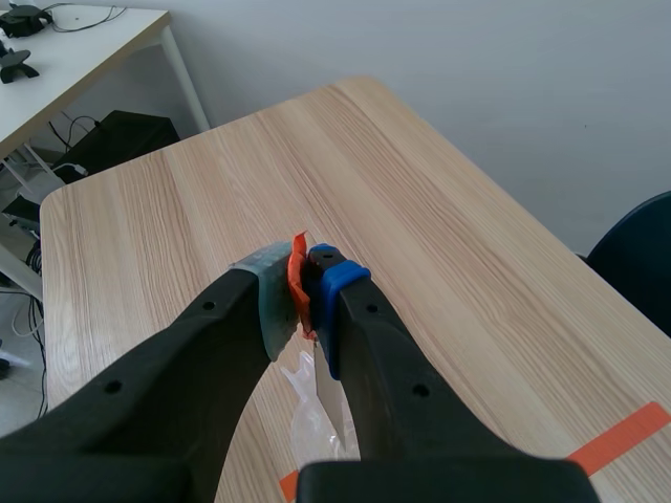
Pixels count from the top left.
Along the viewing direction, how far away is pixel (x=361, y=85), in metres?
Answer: About 0.76 metres.
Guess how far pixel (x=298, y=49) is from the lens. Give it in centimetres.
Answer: About 103 centimetres.
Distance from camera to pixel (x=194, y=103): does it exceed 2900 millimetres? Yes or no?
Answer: No.
